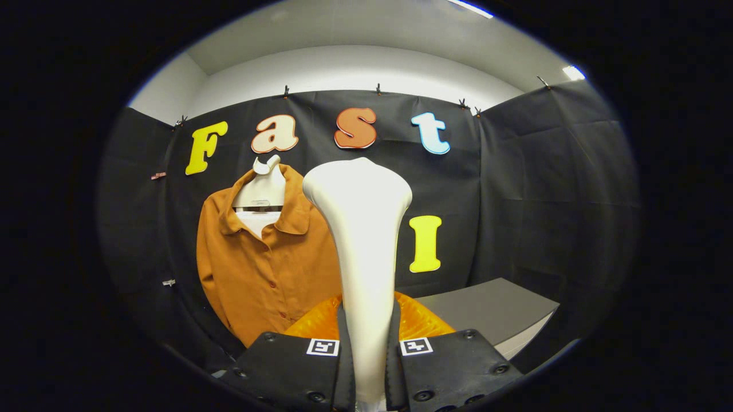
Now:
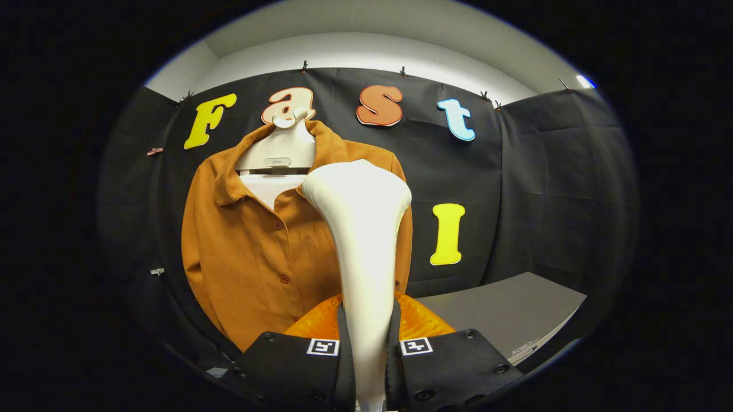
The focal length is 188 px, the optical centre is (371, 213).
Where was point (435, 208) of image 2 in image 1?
[411, 221]
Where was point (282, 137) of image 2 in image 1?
[262, 181]
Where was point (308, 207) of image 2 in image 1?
[283, 236]
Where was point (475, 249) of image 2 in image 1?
[455, 256]
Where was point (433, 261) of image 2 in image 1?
[412, 268]
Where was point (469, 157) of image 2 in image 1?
[445, 169]
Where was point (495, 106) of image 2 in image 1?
[473, 113]
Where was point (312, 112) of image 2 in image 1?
[295, 140]
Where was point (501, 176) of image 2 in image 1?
[479, 184]
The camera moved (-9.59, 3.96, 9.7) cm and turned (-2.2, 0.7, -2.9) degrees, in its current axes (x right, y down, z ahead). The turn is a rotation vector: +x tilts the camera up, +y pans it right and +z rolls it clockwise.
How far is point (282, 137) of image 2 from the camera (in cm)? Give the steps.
Match in image 1: (262, 181)
Lens distortion: too large to triangulate
Depth by eye ≈ 27.5 cm
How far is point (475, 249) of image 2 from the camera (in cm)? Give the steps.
Match in image 1: (455, 256)
Lens distortion: too large to triangulate
Depth by eye ≈ 82.7 cm
